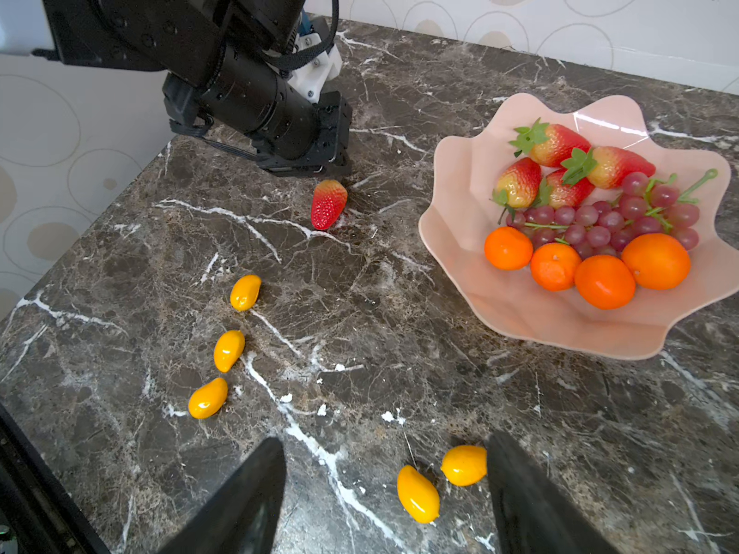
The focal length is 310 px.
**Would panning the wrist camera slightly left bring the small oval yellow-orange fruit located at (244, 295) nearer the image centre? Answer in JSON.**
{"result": "yes"}

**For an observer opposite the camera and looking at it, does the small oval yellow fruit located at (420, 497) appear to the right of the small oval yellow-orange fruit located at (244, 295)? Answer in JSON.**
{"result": "no"}

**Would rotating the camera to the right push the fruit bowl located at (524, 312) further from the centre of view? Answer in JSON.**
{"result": "no"}

